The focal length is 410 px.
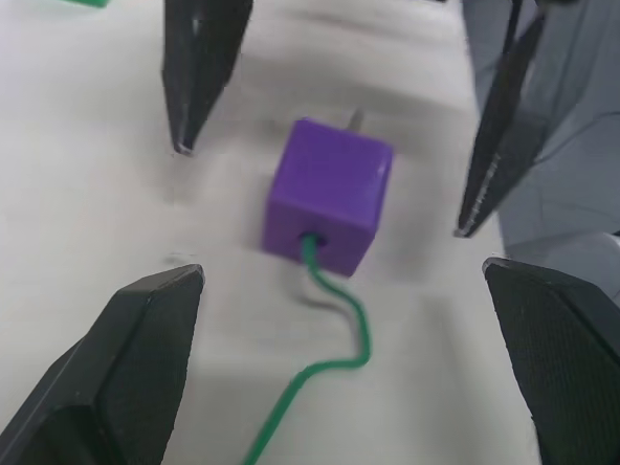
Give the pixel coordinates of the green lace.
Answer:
(331,363)

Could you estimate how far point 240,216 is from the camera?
127 mm

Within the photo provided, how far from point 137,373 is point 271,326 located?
49 millimetres

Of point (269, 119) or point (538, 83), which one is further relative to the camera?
point (269, 119)

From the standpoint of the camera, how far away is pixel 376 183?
0.350 ft

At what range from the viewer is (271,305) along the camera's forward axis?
114 millimetres

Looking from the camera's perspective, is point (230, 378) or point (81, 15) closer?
point (230, 378)

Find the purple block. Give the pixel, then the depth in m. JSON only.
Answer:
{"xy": [331, 195], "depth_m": 0.103}

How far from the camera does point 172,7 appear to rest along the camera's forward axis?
104 millimetres

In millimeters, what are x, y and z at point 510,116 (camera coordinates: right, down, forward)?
(45, -26, 92)

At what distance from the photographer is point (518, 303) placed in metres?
0.085

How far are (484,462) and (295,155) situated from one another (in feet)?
0.295

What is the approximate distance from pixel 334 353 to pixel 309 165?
50 millimetres

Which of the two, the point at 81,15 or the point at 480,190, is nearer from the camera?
the point at 480,190

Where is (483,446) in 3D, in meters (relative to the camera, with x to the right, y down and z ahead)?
(0.043, 0.053, 0.101)

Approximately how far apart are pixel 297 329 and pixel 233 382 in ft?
0.072

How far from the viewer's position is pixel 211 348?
0.343 ft

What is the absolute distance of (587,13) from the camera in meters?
0.091

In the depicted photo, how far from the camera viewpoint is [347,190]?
0.105m
